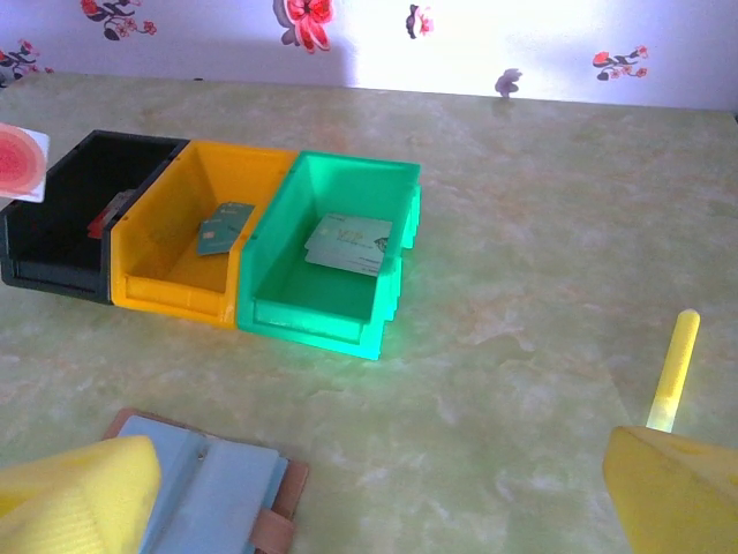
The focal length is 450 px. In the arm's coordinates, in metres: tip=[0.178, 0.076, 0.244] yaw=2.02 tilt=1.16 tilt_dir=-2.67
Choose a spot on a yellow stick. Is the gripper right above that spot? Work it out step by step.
Yellow stick: pixel (670, 387)
Going straight down, the gripper lands: below the picture
Offset right in the picture ≈ 0.208 m
Offset up in the picture ≈ 0.124 m
Picture right, in the arm's axes = (cos(yaw), sin(yaw)) = (cos(2.02), sin(2.02)) = (-0.434, 0.901)
Picture up, in the arm's axes = (-sin(yaw), cos(yaw)) = (-0.901, -0.434)
Move = offset right × picture right + offset up × picture up = 0.208 × (-0.434, 0.901) + 0.124 × (-0.901, -0.434) = (-0.202, 0.134) m
Target = tip + move = (0.178, 0.076) + (-0.202, 0.134) = (-0.024, 0.210) m
Distance to move = √((-0.202)² + 0.134²) = 0.242 m
Lined up (within 0.02 m)? 0.242 ≥ 0.02, so no
